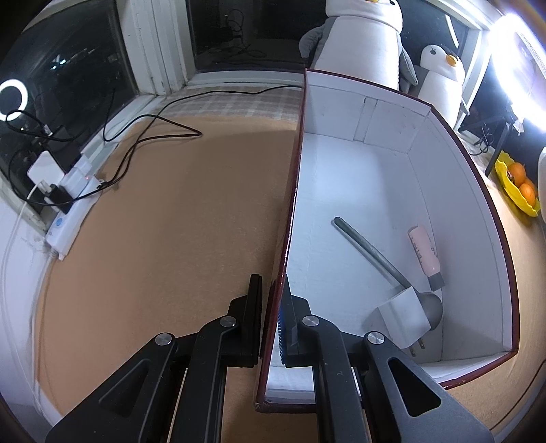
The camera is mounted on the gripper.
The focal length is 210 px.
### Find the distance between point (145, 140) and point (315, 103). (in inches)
11.1in

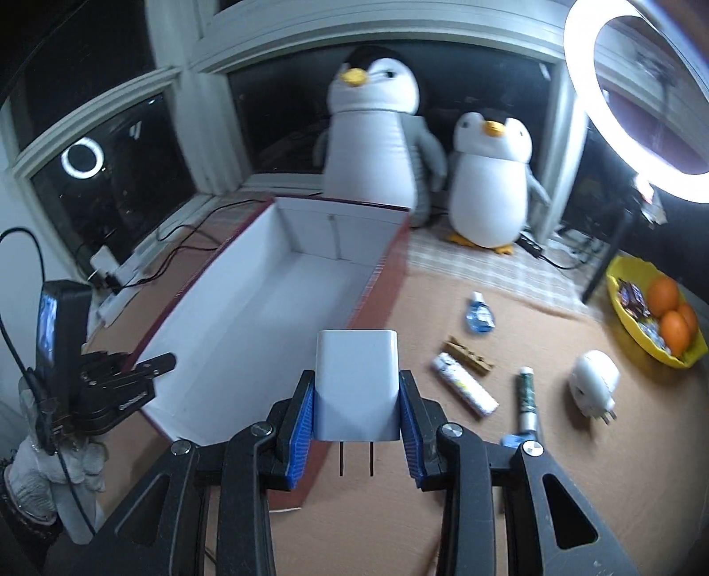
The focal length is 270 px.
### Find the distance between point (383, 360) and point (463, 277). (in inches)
11.4in

